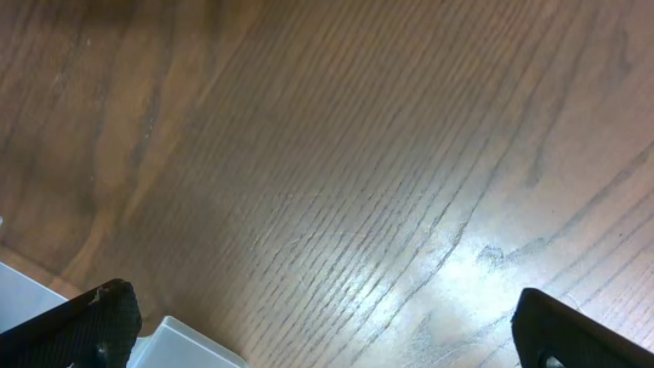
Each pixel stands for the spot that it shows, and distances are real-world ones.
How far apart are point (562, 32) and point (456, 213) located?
0.367ft

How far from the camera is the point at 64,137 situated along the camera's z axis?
0.672 feet

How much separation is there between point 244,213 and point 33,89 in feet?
0.41

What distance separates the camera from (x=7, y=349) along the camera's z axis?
0.197ft

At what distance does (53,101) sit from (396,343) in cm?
24.1

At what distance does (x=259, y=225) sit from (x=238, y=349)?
0.08 metres

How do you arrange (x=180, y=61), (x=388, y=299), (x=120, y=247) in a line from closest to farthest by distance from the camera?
(x=180, y=61), (x=120, y=247), (x=388, y=299)

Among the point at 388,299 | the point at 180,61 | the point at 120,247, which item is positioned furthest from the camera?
the point at 388,299

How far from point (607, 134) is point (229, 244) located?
225mm

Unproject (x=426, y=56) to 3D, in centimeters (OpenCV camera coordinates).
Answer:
(5.2, -6.7, 20.5)

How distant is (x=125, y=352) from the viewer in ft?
0.30

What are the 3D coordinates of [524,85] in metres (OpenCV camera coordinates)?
(0.108, -0.054, 0.213)

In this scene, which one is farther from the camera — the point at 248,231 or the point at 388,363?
the point at 388,363

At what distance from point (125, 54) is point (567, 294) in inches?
11.59

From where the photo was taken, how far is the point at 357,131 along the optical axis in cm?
21.4

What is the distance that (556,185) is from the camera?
23.1 centimetres

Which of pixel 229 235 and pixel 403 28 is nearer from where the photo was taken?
pixel 403 28

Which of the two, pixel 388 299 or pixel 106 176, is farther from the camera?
pixel 388 299

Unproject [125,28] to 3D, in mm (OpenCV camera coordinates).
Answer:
(-101, -78, 192)

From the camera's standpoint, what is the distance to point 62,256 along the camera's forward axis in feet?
0.73

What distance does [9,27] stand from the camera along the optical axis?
0.19m

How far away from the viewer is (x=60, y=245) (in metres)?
0.22

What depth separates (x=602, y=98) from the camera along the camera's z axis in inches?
8.61
